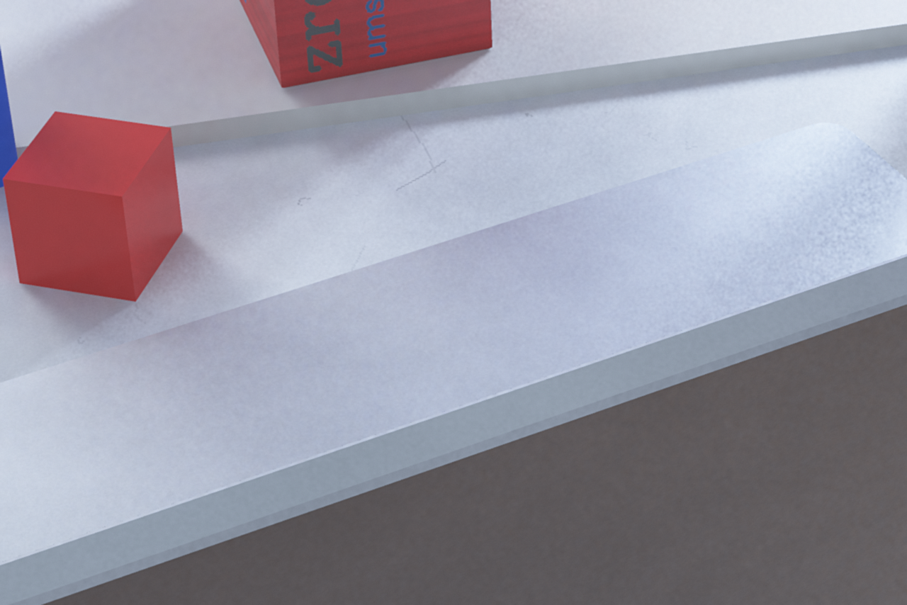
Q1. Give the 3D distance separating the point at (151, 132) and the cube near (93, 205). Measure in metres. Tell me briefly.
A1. Straight line: 0.032 meters.

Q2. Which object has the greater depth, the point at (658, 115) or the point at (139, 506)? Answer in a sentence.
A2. The point at (658, 115) is the more distant one.

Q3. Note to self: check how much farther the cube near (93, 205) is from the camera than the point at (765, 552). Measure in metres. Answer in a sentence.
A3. My estimate is 0.312 meters.

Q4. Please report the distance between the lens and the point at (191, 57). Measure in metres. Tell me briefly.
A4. Somewhere near 0.879 meters.

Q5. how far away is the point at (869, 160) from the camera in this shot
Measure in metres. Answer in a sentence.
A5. It's roughly 0.811 meters from the lens.

